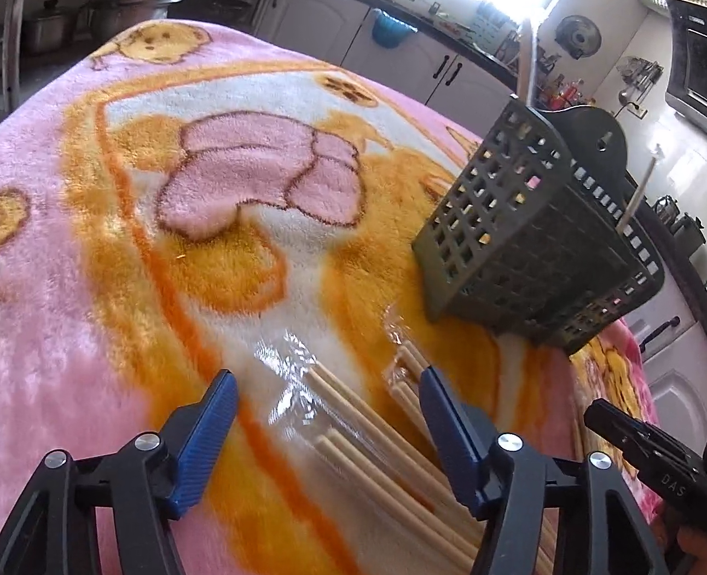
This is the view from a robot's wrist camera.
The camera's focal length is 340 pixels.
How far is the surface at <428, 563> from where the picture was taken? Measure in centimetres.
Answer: 10.6 centimetres.
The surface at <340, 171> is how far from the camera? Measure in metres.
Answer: 0.246 metres.
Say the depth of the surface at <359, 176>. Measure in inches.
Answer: 10.1 inches.
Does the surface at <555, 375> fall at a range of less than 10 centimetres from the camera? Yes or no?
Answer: No.
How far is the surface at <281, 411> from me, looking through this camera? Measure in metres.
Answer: 0.122 metres.
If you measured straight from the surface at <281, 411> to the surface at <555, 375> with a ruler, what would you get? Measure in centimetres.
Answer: 21.8 centimetres.
